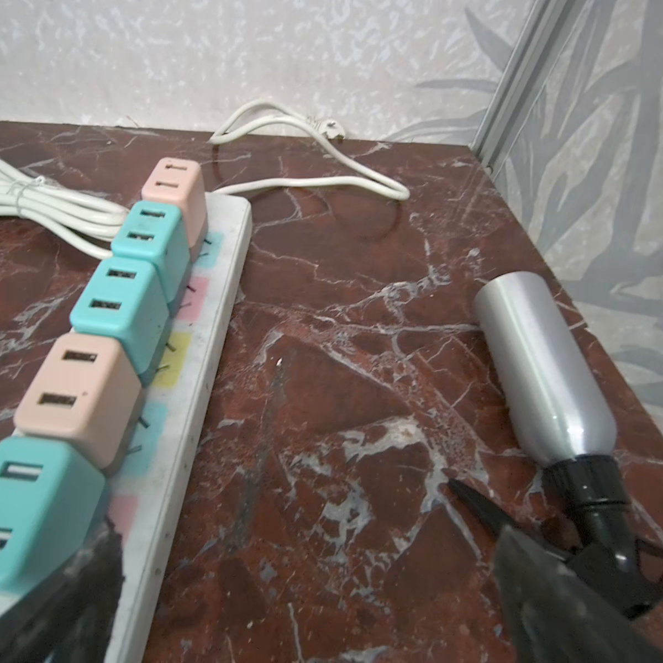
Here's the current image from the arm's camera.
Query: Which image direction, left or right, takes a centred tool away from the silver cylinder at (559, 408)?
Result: left
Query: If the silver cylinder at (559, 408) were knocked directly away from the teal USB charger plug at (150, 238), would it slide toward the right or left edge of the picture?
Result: right
